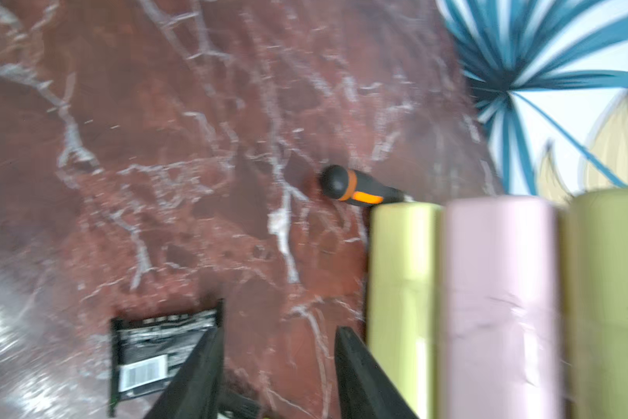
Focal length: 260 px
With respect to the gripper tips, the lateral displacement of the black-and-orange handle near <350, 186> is 7.0cm to the right.
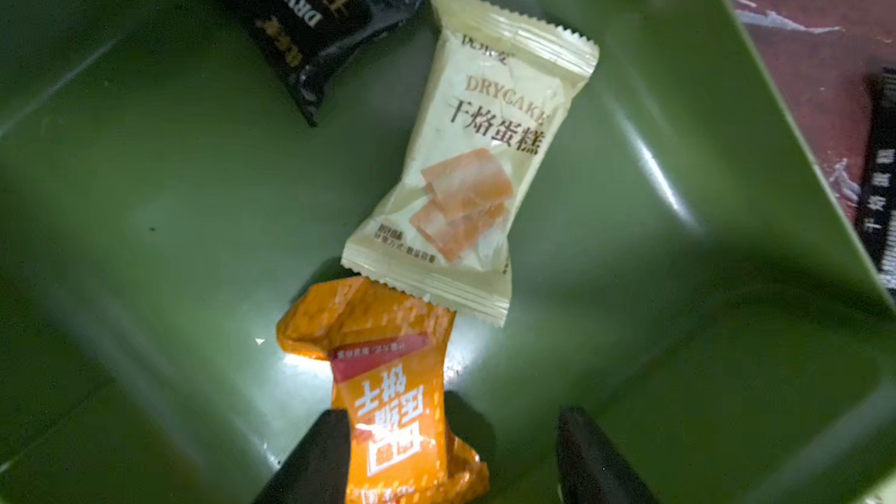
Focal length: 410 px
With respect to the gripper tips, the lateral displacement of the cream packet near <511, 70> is 1.7cm to the right.
